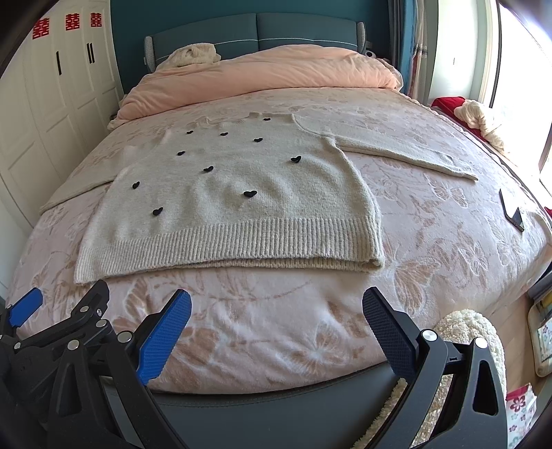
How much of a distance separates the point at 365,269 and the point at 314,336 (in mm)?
97

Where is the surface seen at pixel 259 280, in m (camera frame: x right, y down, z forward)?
(-0.020, 0.054, 0.235)

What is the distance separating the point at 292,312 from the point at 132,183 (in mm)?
409

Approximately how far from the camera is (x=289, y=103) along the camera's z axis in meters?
0.704

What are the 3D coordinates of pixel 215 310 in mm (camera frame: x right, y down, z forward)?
(-66, 84, 212)

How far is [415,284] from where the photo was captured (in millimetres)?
221

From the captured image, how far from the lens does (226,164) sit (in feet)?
1.278

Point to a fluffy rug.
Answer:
(462,328)

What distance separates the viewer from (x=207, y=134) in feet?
1.689

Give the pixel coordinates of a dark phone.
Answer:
(512,211)

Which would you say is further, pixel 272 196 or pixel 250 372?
pixel 272 196

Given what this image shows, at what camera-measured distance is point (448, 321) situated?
182 mm

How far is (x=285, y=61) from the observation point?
0.910m

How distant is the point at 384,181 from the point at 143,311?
0.434 m

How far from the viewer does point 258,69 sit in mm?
837

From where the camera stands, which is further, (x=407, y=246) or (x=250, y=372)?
(x=407, y=246)

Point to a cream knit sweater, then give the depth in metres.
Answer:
[235, 200], 0.315 metres

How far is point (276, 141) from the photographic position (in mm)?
449

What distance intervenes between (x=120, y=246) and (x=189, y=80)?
3.055 feet
